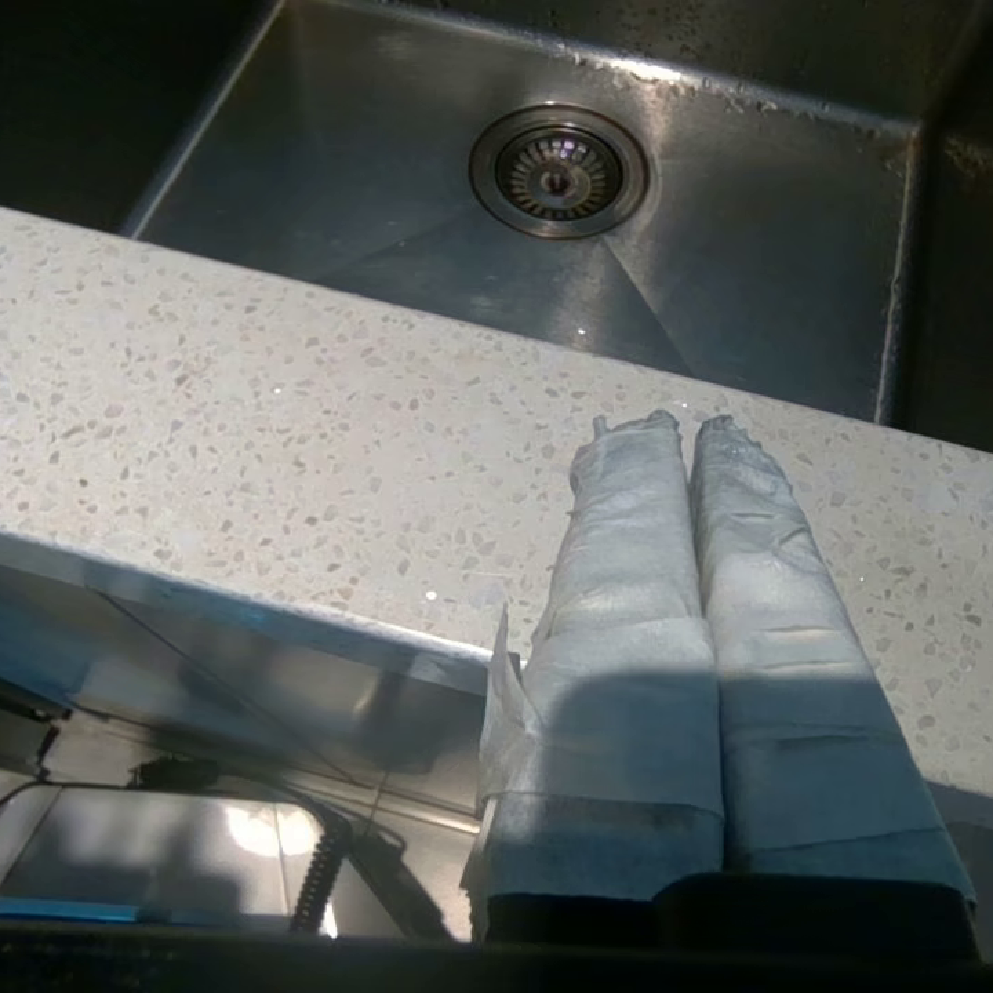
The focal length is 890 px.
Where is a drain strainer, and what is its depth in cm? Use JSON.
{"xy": [557, 167], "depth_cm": 61.9}
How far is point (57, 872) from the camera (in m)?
0.742
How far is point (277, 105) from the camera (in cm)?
62.4
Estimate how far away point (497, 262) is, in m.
0.580
